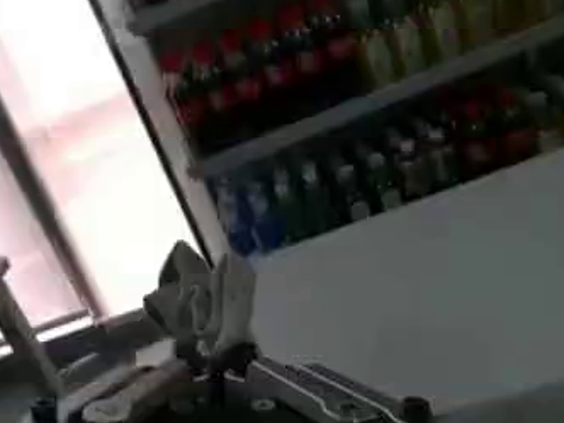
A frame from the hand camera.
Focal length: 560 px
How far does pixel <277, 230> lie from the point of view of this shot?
136.8 cm.
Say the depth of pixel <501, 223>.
I'd estimate 50.2 cm.
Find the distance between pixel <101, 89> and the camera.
Roughly 183.2 cm from the viewpoint.
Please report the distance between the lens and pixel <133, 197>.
About 198.6 cm.
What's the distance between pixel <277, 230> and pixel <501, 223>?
88.8 cm
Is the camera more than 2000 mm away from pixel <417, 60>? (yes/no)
no
